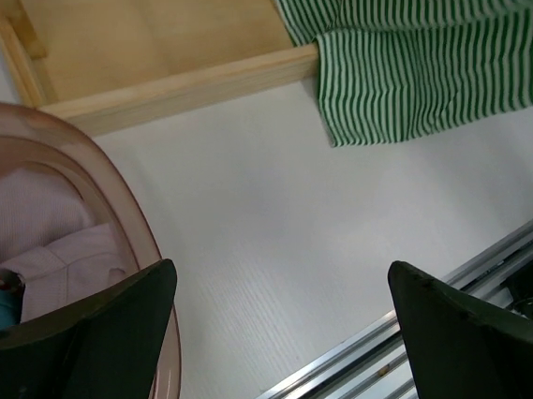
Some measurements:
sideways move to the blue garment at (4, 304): 0.181 m to the left.
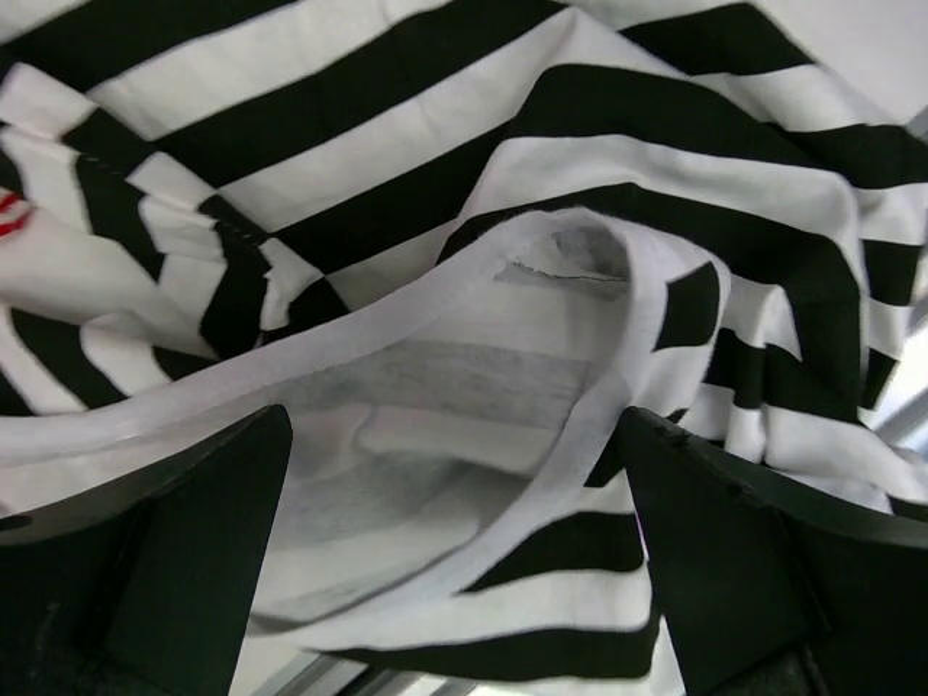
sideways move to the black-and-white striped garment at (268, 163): 0.060 m to the left.
